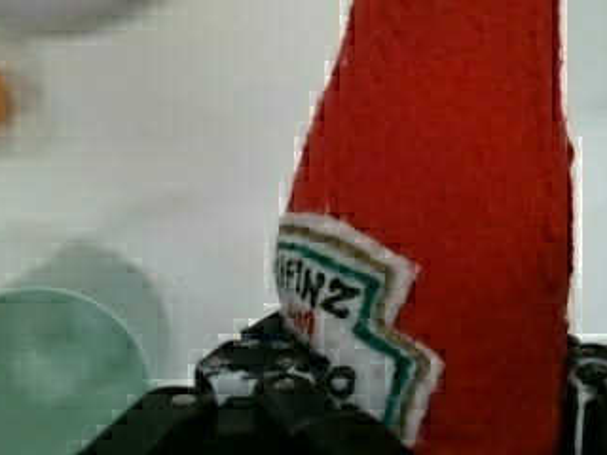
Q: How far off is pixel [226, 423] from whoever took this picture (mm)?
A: 103 millimeters
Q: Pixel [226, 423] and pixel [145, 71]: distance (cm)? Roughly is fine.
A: 31 centimeters
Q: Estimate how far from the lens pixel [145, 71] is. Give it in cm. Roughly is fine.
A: 37 centimeters
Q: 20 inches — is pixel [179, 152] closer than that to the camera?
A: yes
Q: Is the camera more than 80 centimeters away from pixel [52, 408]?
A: no
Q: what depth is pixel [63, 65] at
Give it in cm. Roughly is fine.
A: 36 centimeters
